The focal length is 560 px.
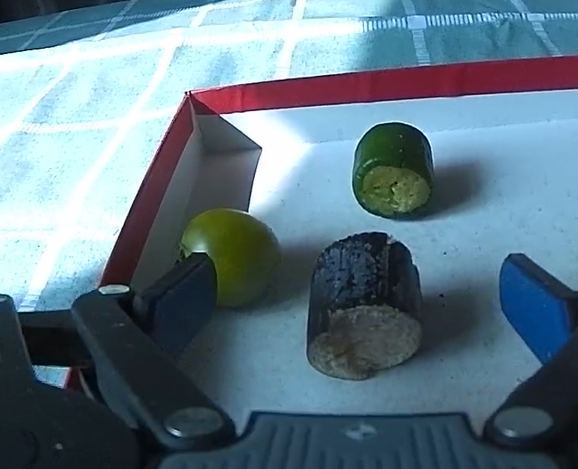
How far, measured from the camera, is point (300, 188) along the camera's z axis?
0.823ft

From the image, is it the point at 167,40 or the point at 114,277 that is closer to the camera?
the point at 114,277

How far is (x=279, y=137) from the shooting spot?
275 mm

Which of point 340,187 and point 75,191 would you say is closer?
point 340,187

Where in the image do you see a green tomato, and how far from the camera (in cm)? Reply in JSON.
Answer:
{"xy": [232, 254], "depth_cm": 18.7}

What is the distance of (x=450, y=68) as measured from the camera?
253 mm

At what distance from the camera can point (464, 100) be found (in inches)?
10.14

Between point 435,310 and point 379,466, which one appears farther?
point 435,310

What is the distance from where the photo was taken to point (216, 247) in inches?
7.36

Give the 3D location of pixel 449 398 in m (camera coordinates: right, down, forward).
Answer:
(0.047, 0.052, 0.163)

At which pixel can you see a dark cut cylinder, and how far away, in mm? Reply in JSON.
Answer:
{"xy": [364, 303], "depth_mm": 154}

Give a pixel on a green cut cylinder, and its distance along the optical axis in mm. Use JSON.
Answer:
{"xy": [393, 167], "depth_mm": 208}

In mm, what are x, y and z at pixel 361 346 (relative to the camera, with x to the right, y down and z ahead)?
(21, 34, 164)

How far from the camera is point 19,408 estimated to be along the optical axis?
0.066 metres

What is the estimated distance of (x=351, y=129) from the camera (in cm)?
26.9

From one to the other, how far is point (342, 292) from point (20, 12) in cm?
92.2

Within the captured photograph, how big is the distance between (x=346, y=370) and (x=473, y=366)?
0.040m

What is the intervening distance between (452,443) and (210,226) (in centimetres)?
14.1

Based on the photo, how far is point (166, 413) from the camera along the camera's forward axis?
6.9 cm

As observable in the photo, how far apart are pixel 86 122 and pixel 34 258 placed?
0.124m
